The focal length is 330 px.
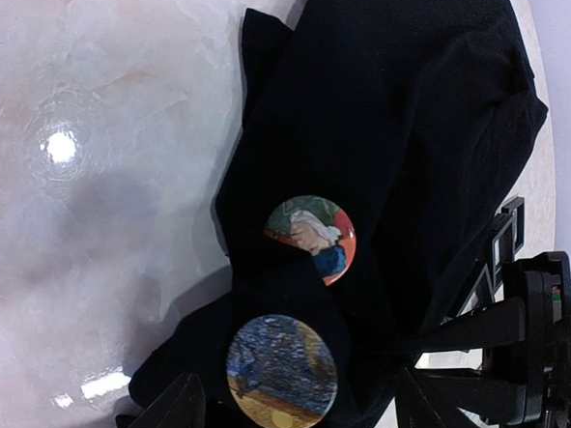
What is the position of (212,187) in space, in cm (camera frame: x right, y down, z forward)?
(-3.4, -1.2, 15.5)

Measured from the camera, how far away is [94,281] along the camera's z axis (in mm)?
128

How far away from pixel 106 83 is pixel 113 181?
4.2cm

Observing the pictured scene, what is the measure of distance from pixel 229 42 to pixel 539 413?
0.763ft

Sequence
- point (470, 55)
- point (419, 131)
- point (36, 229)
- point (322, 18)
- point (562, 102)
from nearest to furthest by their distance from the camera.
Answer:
1. point (36, 229)
2. point (322, 18)
3. point (419, 131)
4. point (470, 55)
5. point (562, 102)

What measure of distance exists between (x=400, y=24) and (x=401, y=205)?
5.31 inches

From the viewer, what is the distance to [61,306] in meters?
0.119

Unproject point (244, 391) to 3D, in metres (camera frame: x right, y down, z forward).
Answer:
(-0.014, 0.062, 0.107)

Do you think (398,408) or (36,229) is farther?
(36,229)

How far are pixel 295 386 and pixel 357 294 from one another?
84mm

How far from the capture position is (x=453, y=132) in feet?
0.825

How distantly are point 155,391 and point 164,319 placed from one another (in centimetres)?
3.5

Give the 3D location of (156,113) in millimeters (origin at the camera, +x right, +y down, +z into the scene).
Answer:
(-57, -44, 137)

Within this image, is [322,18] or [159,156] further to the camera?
[322,18]

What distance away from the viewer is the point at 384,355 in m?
0.147

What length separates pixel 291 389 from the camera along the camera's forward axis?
10.4 centimetres

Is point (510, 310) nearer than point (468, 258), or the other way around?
point (510, 310)

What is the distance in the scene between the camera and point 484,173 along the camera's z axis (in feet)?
0.940

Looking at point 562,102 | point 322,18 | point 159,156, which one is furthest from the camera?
point 562,102

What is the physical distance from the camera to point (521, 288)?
0.438ft

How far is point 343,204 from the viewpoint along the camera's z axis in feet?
0.535

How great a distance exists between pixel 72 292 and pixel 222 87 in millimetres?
115

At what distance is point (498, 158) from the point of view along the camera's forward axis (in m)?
0.308
